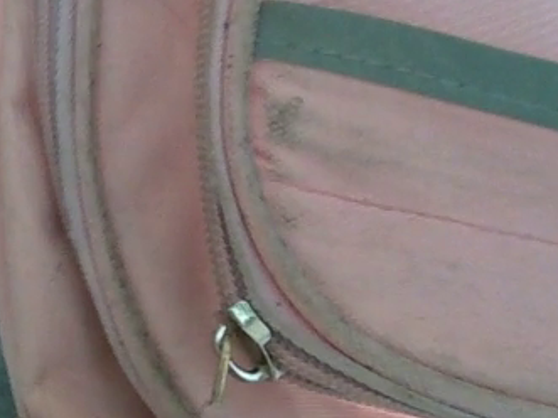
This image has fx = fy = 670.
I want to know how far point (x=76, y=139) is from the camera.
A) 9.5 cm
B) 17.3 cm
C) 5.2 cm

A) 9.5 cm

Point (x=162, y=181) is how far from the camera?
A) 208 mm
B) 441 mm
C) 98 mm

C) 98 mm

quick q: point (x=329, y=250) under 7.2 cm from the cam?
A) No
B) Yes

A) No

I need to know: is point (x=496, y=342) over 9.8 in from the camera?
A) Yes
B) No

B) No

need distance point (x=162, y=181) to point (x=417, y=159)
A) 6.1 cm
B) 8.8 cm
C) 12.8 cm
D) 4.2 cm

D) 4.2 cm

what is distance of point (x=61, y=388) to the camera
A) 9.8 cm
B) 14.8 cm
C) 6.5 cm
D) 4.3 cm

A) 9.8 cm

